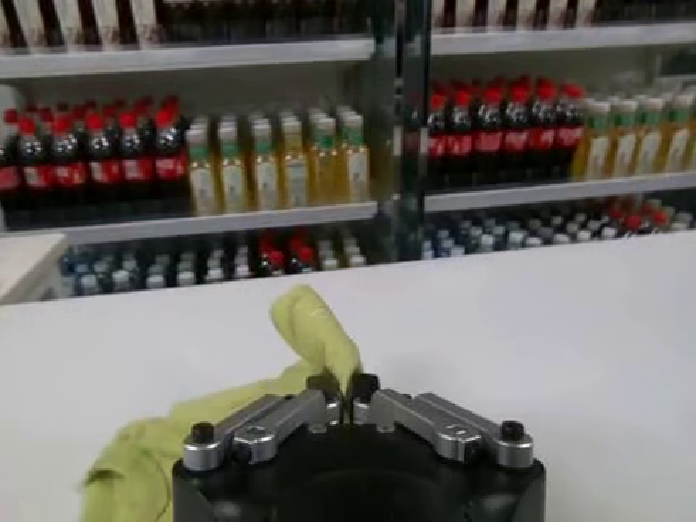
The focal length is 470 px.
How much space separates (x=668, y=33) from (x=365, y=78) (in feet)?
2.296

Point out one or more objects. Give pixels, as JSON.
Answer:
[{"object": "cloth", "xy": [309, 329]}]

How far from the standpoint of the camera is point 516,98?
114.2 centimetres

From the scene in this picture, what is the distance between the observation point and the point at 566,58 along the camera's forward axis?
4.671ft

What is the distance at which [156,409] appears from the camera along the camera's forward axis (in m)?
0.382

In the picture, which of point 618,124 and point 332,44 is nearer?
point 332,44

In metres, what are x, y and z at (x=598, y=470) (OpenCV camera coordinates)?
(0.175, 0.146, 0.336)

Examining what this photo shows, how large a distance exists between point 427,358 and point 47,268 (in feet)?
2.003

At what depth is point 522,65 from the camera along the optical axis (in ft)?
4.590

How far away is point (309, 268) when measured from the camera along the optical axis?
45.51 inches

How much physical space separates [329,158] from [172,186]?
0.365 m

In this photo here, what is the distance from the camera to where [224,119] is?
1.104m

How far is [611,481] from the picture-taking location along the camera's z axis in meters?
0.328

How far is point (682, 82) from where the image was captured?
1.424m

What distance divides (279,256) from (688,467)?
914 mm

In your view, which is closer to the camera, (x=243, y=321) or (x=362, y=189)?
(x=243, y=321)

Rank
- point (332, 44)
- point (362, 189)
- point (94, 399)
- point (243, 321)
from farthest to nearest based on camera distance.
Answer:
point (362, 189)
point (332, 44)
point (243, 321)
point (94, 399)

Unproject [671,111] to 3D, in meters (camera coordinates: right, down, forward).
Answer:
(0.806, -0.374, 1.231)
